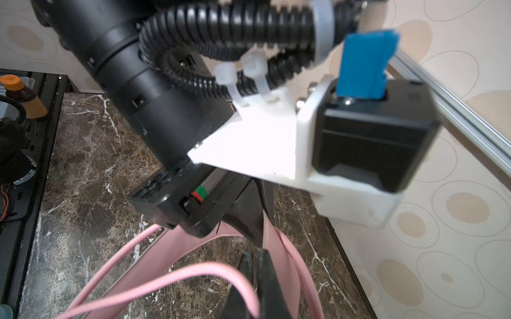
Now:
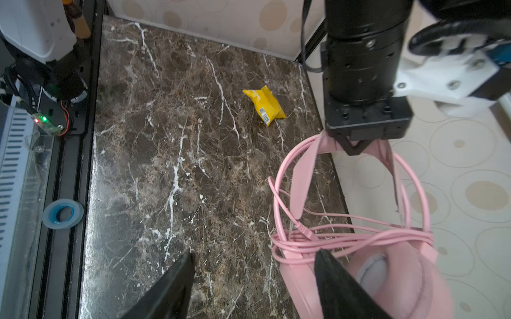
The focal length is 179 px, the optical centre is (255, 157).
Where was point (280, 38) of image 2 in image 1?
hidden
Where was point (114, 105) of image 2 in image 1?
[67, 178]
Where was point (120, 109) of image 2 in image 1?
[74, 181]
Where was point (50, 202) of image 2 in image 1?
out of view
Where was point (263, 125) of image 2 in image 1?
hidden
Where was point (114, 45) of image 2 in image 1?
[73, 118]
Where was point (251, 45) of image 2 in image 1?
hidden
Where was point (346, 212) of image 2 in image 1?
[341, 250]
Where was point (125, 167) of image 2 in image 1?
[75, 247]
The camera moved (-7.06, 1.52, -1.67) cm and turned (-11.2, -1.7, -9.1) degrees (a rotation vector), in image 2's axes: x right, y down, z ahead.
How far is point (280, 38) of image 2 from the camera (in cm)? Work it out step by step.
Same point in image 1: hidden, so can't triangulate
Depth by eye ≈ 74.8 cm
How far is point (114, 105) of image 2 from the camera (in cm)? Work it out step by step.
Same point in image 1: (67, 178)
Lens distortion: small
With the camera's turn undone = (67, 178) rotated by (11.2, 1.7, 9.1) degrees = (77, 114)
Disparity in x = 77 - 114 = -37 px
Pixels from centre = 77 - 255 = -178 px
Depth = (focal length * move right - pixels from centre * move ahead) / disparity = (179 * (-7.06) - (-178) * (-1.67)) / (-37) = (-1263.74 - 297.26) / (-37) = -1561 / (-37) = 42.2 cm
